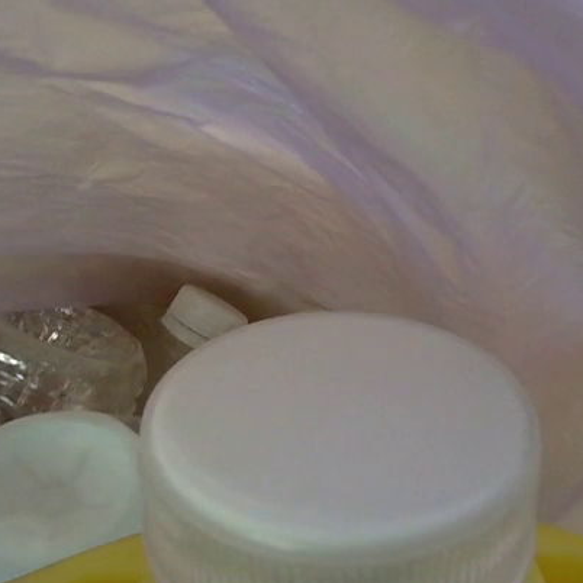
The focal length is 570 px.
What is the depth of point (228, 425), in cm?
6.2
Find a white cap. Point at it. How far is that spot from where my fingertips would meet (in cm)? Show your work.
Where the fingertips would meet: pixel (332, 535), depth ~ 9.3 cm
White cap: pixel (196, 316), depth ~ 21.3 cm
Ahead = object depth - fingertip depth = 21.3 - 9.3 = 12.0 cm
Right of the fingertips ~ -4.9 cm
Down from the fingertips ~ -3.6 cm
Total distance = sqrt(ahead**2 + right**2 + down**2) = sqrt(12.0**2 + (-4.9)**2 + (-3.6)**2) = 13.5 cm
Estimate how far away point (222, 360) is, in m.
0.069
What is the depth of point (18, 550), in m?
0.112
